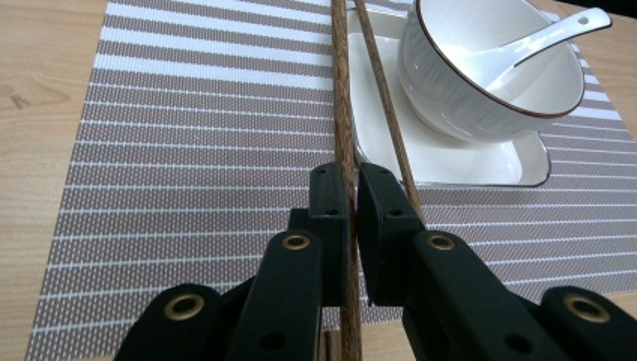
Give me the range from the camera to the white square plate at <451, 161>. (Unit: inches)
about 9.0 inches
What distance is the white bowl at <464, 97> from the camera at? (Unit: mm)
about 174 millimeters
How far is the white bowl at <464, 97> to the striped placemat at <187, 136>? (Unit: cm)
about 15.5 centimeters
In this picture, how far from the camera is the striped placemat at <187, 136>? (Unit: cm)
about 18.6 centimeters
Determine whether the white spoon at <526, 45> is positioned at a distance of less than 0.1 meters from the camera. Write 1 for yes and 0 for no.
0
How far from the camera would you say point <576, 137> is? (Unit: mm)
about 285 millimeters
